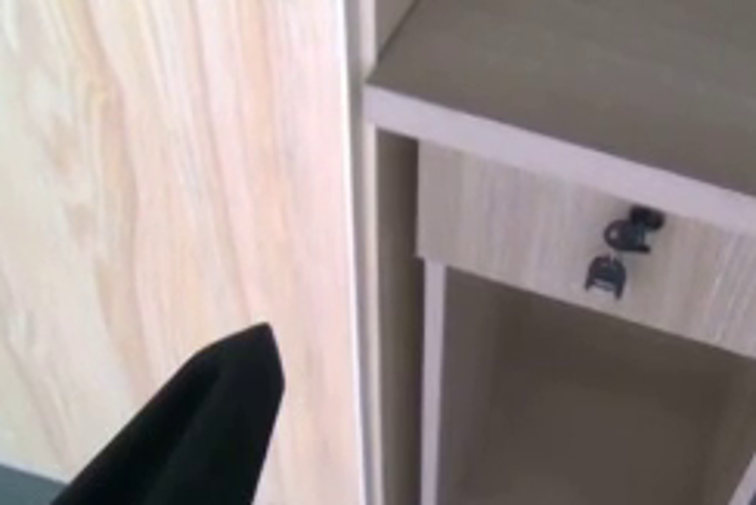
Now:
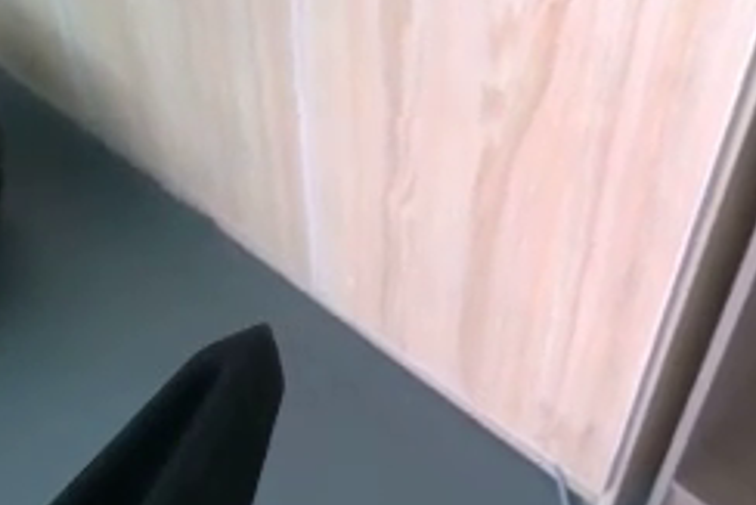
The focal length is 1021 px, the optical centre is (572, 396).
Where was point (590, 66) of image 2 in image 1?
[175, 163]
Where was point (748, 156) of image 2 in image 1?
[387, 220]
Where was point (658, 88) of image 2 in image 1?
[260, 171]
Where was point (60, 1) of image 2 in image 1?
out of view
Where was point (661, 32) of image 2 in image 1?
[240, 113]
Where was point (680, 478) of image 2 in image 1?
out of view
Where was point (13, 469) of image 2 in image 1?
out of view
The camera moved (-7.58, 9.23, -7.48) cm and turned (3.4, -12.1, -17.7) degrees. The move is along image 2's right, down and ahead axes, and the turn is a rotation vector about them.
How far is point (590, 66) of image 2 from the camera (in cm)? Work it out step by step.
In image 1: (175, 163)
Lens distortion: small
Without the rotation = (175, 163) rotated by (-3.4, 12.1, 17.7) degrees = (481, 164)
Shift in x = 481 − 590 = -109 px
Pixels from centre = 481 − 572 = -91 px
Depth = (focal length × move right − pixels from centre × move ahead) / shift = (1021 × (-7.58) − (-91) × (-7.48)) / (-109) = (-7739.18 − 680.68) / (-109) = -8419.86 / (-109) = 77.2 cm
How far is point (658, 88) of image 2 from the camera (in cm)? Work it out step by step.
In image 1: (260, 171)
Lens distortion: small
Without the rotation = (260, 171) rotated by (-3.4, 12.1, 17.7) degrees = (553, 192)
Shift in x = 553 − 658 = -105 px
Pixels from centre = 553 − 572 = -19 px
Depth = (focal length × move right − pixels from centre × move ahead) / shift = (1021 × (-7.58) − (-19) × (-7.48)) / (-105) = (-7739.18 − 142.12) / (-105) = -7881.3 / (-105) = 75.1 cm
